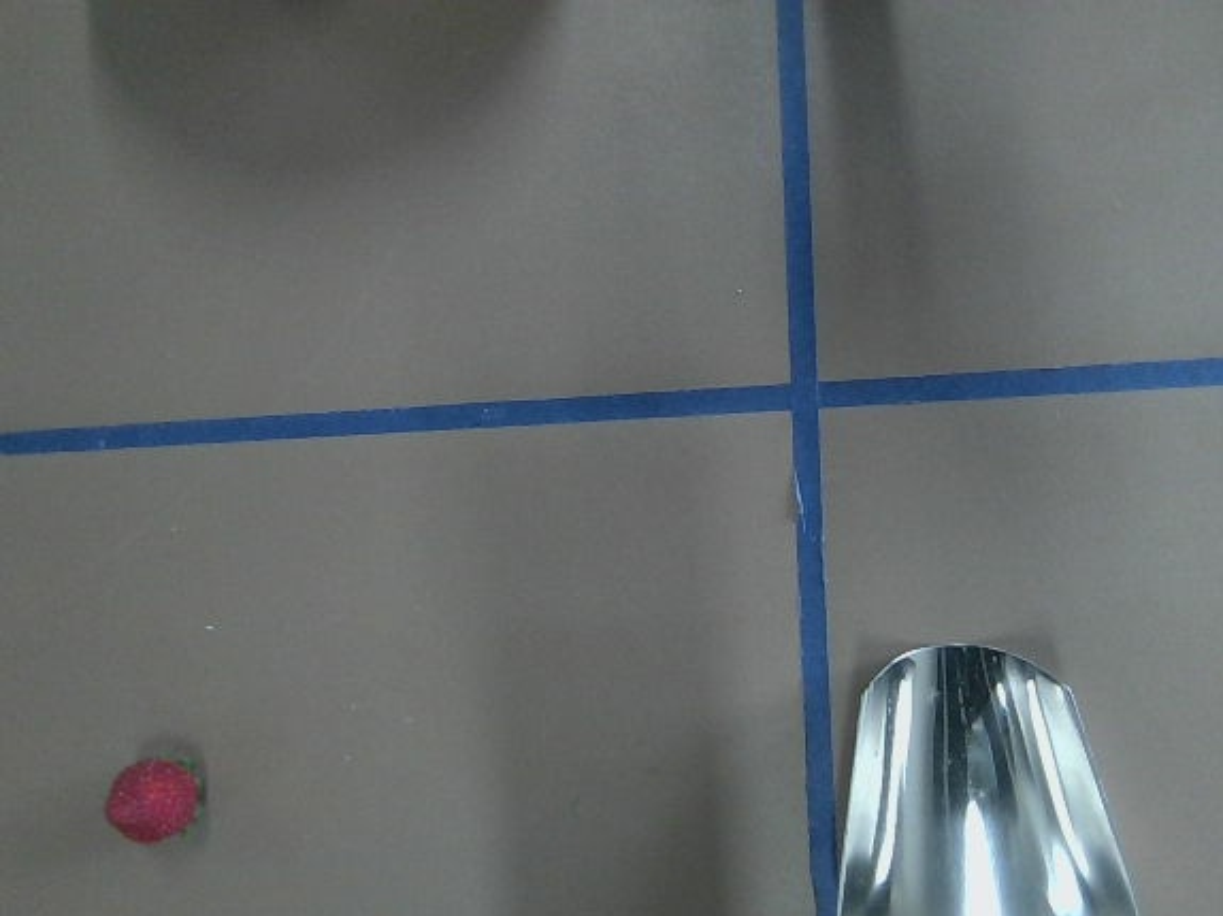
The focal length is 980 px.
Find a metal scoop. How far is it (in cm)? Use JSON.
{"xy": [983, 853], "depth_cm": 33.0}
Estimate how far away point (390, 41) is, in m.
0.391
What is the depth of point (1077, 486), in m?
0.351
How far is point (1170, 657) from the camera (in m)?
0.345
